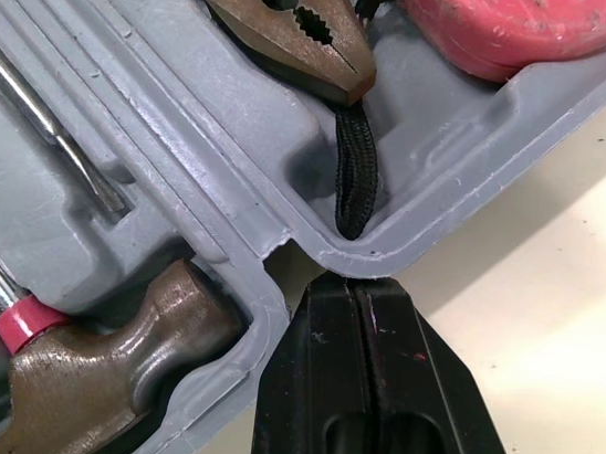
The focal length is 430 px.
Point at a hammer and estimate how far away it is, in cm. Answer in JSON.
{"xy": [97, 389], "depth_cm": 8.9}
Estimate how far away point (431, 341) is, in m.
0.072
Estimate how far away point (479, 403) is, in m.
0.061
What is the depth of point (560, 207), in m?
0.096
